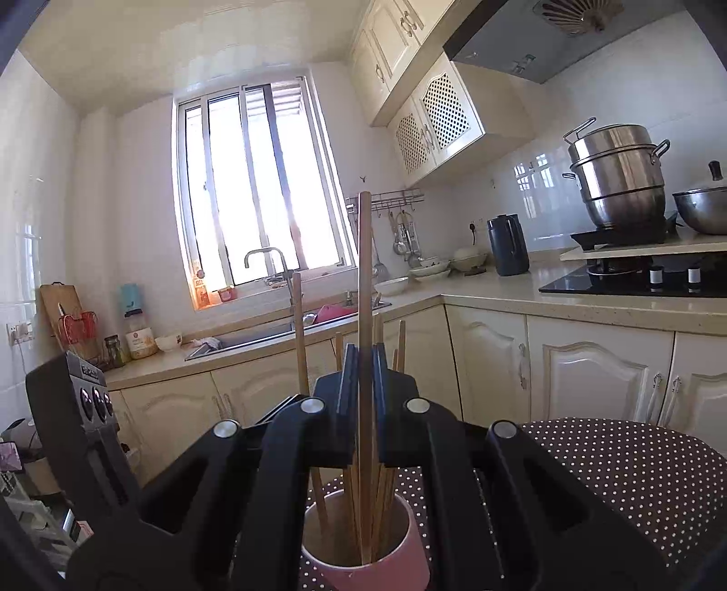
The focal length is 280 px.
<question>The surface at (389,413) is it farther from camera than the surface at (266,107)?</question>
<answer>No</answer>
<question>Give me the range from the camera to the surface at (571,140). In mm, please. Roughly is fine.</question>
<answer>582</answer>
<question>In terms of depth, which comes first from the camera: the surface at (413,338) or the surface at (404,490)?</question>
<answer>surface at (404,490)</answer>
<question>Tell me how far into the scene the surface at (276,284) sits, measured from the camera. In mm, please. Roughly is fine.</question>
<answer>1421</answer>
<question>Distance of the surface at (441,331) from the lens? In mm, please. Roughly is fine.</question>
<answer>1005</answer>
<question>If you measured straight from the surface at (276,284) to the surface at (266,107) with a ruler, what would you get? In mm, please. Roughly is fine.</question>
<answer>1148</answer>
